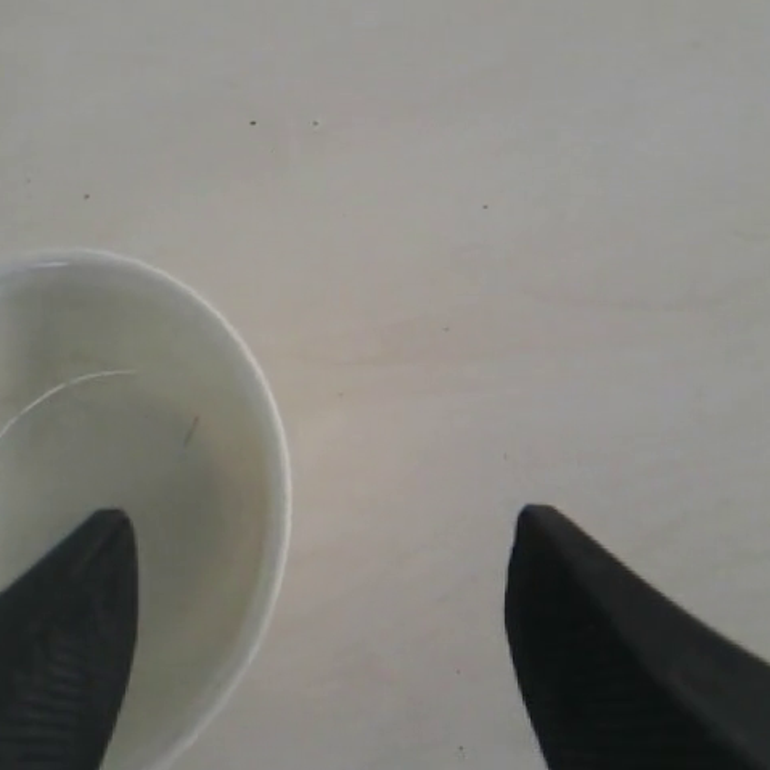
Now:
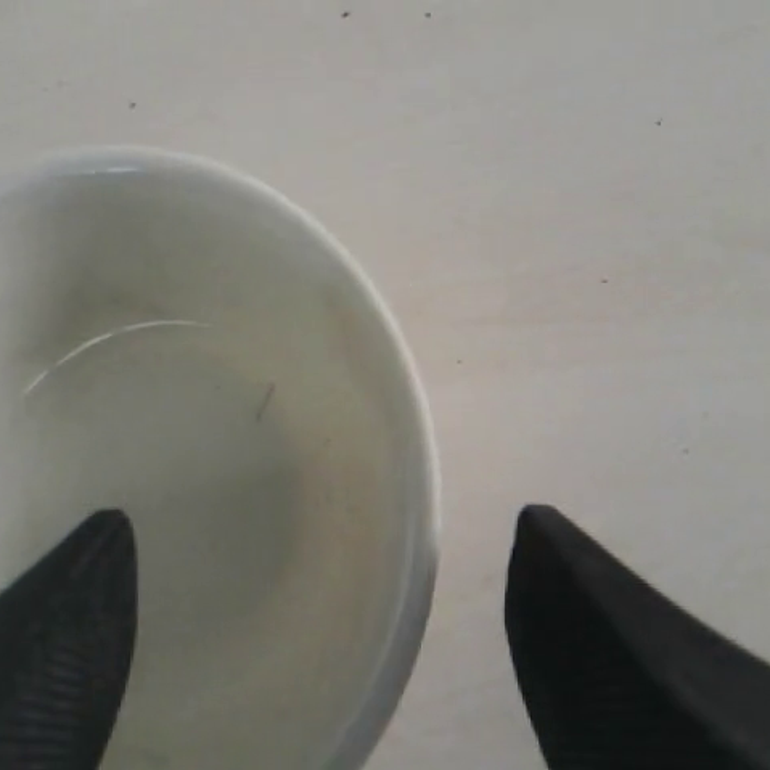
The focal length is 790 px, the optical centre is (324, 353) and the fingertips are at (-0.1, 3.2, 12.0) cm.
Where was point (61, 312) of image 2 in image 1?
[29, 368]
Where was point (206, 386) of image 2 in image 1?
[145, 421]
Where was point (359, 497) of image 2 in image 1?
[264, 503]
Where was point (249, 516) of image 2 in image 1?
[181, 521]
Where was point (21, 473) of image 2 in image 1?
[0, 495]
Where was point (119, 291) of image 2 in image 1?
[76, 351]
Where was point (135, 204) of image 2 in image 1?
[82, 288]
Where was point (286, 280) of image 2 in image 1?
[194, 342]
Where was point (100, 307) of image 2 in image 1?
[61, 363]
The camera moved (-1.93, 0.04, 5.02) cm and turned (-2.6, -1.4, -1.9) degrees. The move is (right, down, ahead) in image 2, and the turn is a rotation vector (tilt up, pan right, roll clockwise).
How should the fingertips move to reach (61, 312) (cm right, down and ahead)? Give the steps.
Same point in image 1: (29, 368)
Lens distortion: small
Corrected for the turn = (29, 368) rotated by (2.6, 1.4, 1.9) degrees = (51, 323)
Parallax in y = 323 − 312 = 11 px
Pixels from centre = 323 − 353 = -30 px
Depth = (focal length × move down − pixels from centre × move ahead) ÷ parallax = (790 × 0.04 − (-30) × 5.02) ÷ 11 = (31.6 − (-150.6)) ÷ 11 = 182.2 ÷ 11 = 16.6 cm
Right of the camera = (x − centre x) × depth ÷ focal length = (61 − 324) × 16.6 ÷ 790 = -5.5 cm
Down from the camera = (y − centre y) × depth ÷ focal length = (312 − 353) × 16.6 ÷ 790 = -0.9 cm
Offset = (right, down, depth) − fingertips = (-5.5, -0.9, 16.6) − (-0.1, 3.2, 12.0) = (-5.4, -4.1, 4.6) cm
If I closed now, would that point be between the fingertips? no
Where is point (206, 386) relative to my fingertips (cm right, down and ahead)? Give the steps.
Same point in image 1: (145, 421)
Lens distortion: small
Corrected for the turn = (145, 421) rotated by (2.6, 1.4, 1.9) degrees = (164, 379)
Parallax in x = 164 − 206 = -42 px
Pixels from centre = 164 − 324 = -160 px
Depth = (focal length × move right − pixels from centre × move ahead) ÷ parallax = (790 × (-1.93) − (-160) × 5.02) ÷ (-42) = (-1524.7 − (-803.2)) ÷ (-42) = -721.5 ÷ (-42) = 17.2 cm
Right of the camera = (x − centre x) × depth ÷ focal length = (206 − 324) × 17.2 ÷ 790 = -2.6 cm
Down from the camera = (y − centre y) × depth ÷ focal length = (386 − 353) × 17.2 ÷ 790 = 0.7 cm
Offset = (right, down, depth) − fingertips = (-2.6, 0.7, 17.2) − (-0.1, 3.2, 12.0) = (-2.5, -2.5, 5.2) cm
If I closed now, would that point be between the fingertips? no
